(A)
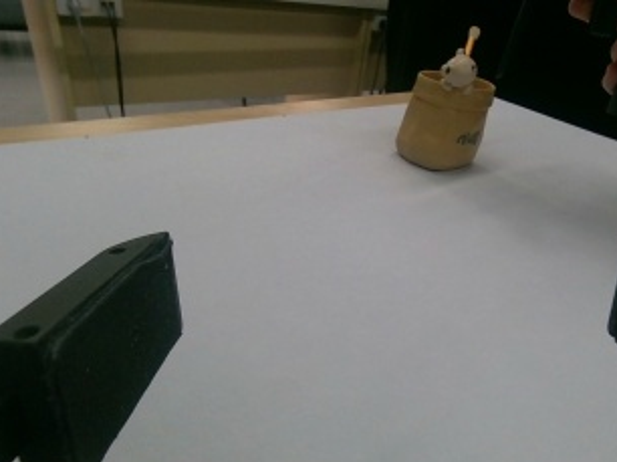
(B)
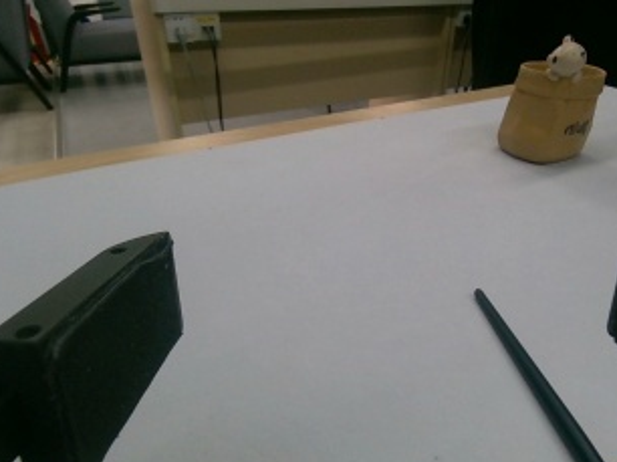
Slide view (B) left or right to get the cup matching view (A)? Left.
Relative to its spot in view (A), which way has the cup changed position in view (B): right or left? Right.
